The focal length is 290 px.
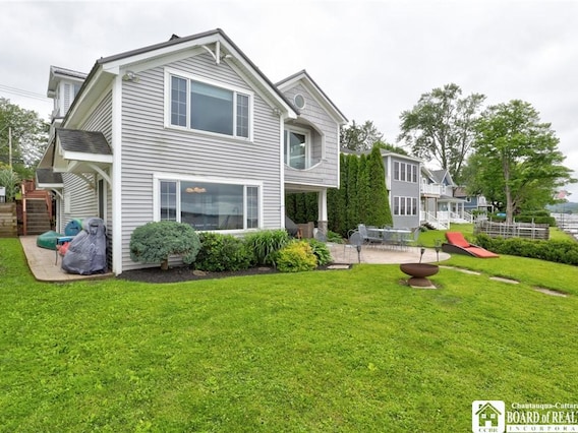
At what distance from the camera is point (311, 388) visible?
9.71 feet

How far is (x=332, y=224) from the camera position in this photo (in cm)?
1981

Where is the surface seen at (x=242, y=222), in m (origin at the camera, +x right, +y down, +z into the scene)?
(-1.53, 0.18, 9.58)

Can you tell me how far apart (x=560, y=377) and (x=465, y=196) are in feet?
190

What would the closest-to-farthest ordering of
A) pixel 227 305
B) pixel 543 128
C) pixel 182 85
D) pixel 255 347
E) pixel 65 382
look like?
pixel 65 382
pixel 255 347
pixel 227 305
pixel 182 85
pixel 543 128

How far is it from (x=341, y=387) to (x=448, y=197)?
42976 millimetres

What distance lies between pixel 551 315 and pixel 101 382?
7112 millimetres

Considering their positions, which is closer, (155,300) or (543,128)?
(155,300)

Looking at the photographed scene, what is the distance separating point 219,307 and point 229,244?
10.8ft

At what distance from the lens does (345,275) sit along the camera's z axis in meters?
7.66

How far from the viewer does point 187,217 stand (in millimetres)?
8295

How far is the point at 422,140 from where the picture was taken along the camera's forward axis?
50173 millimetres

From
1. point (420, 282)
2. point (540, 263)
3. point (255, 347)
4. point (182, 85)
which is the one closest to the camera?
point (255, 347)

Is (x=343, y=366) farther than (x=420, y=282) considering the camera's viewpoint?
No

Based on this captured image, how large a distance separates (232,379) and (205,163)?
682 cm

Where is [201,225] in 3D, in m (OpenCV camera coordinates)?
(-2.57, 0.26, 8.56)

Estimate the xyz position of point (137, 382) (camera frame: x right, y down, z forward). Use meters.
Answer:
(-1.52, 1.67, 2.90)

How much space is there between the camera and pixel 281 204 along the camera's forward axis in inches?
421

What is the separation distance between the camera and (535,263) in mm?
10941

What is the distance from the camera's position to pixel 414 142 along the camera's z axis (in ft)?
167

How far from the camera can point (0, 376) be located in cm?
289

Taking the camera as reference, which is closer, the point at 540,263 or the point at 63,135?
the point at 63,135

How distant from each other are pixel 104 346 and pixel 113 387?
0.95m
